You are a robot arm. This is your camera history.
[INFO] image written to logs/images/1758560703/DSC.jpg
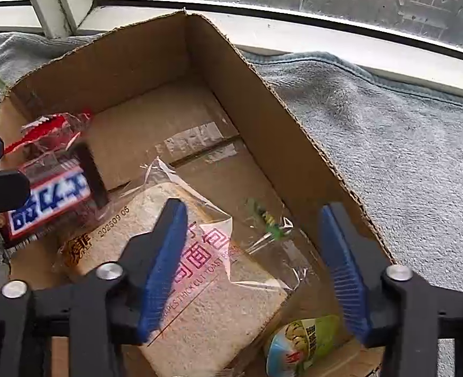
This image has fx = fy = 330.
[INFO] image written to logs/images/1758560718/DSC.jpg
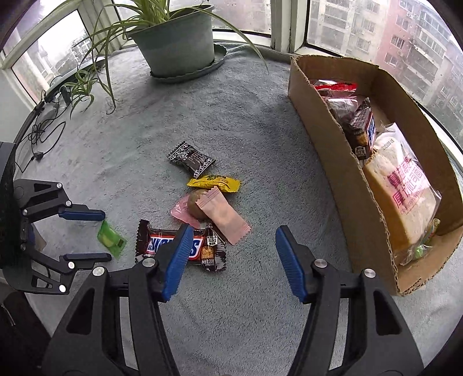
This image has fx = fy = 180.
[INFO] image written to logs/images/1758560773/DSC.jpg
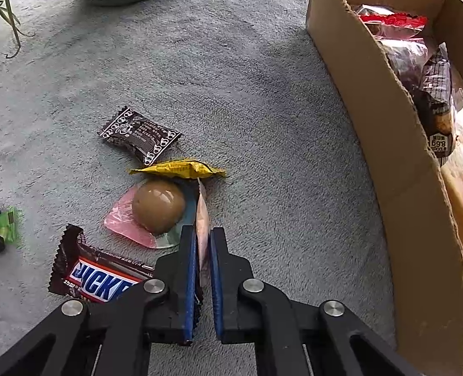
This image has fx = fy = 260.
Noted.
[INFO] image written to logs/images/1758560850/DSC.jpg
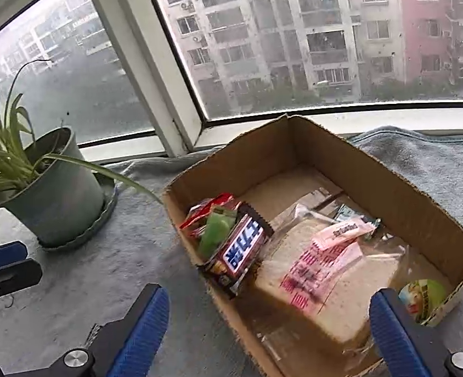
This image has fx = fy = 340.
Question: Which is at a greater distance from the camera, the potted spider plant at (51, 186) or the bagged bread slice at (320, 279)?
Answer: The potted spider plant.

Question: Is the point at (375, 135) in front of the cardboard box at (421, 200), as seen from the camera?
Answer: No.

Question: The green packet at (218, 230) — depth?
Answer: ~0.284 metres.

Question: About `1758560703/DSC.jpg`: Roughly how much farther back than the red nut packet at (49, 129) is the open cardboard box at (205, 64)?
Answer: ~0.074 metres.

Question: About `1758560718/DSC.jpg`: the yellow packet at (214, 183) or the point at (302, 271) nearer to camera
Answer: The point at (302, 271).

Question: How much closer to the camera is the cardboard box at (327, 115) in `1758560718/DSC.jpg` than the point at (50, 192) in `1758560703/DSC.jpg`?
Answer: 0.036 metres.

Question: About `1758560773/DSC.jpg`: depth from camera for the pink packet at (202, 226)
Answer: ~0.124 metres.

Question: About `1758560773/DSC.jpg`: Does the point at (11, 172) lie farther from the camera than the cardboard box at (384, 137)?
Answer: Yes.

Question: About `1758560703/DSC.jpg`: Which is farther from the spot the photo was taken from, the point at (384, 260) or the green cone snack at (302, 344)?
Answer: The green cone snack at (302, 344).

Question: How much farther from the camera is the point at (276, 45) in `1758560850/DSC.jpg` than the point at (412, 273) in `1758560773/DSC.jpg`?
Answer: 0.280 metres.

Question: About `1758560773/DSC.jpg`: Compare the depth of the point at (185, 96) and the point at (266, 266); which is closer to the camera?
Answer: The point at (266, 266).

